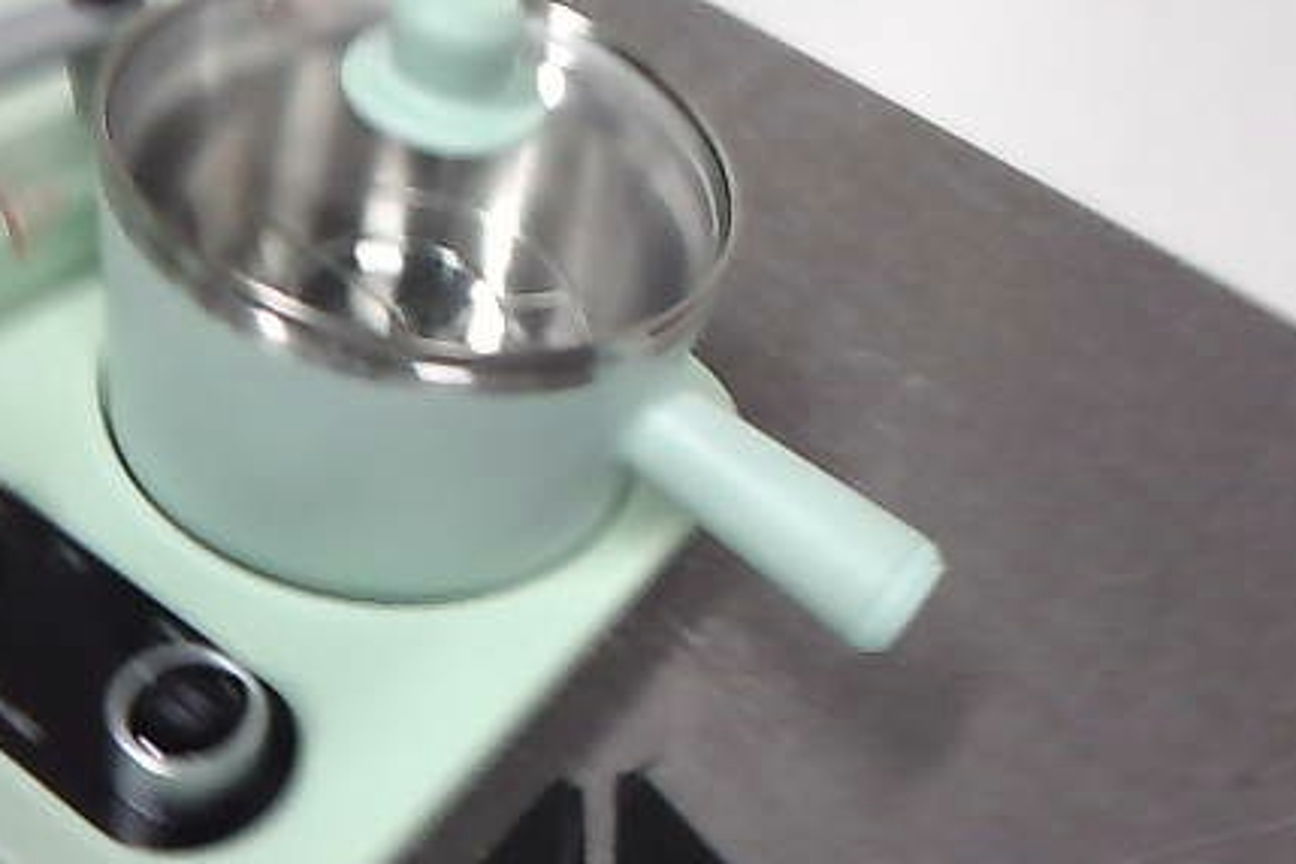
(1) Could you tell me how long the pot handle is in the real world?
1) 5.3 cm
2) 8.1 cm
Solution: 2
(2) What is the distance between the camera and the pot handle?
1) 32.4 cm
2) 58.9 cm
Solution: 1
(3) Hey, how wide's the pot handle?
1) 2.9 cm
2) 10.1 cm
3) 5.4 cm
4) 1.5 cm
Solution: 1
